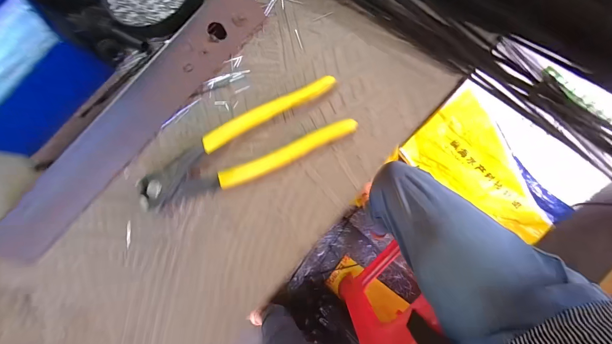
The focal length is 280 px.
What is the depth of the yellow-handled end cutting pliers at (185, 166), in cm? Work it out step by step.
Edge pixels: (149, 211), (346, 119)
Actual span across the line of sight: about 16.9 cm
Span in pixels = sqrt((346 - 149)^2 + (211 - 119)^2) = 217 px
Depth = focal length * actual span / span in pixels = 280 * 16.9 / 217 = 21.8 cm
